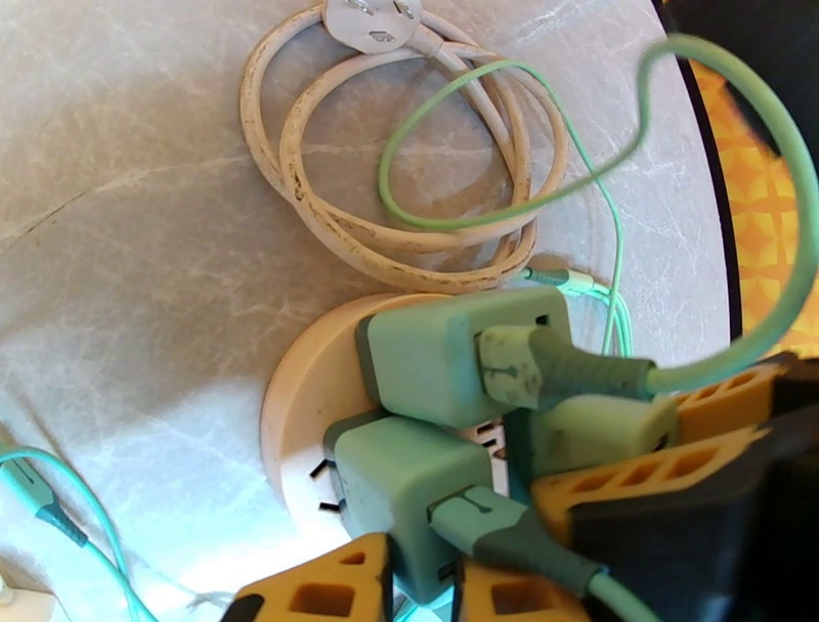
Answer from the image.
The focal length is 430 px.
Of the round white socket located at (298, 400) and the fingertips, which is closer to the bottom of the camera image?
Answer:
the fingertips
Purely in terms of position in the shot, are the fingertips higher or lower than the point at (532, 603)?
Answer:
higher
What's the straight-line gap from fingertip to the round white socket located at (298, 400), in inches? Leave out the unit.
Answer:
1.9
